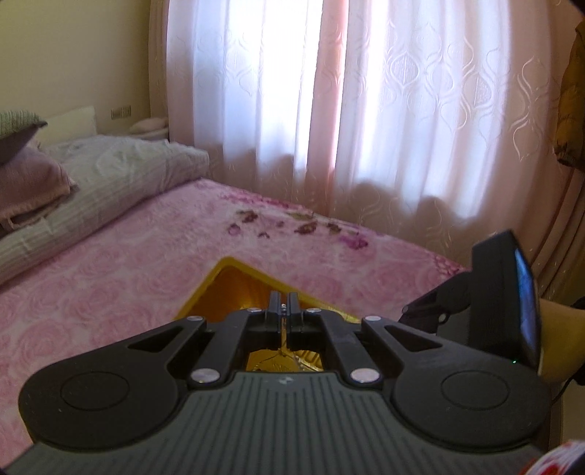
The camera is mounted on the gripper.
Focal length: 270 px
| pixel (135, 233) depth (from camera) | 595 mm |
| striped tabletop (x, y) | no striped tabletop in view |
| camera-to-tray distance | 334 mm |
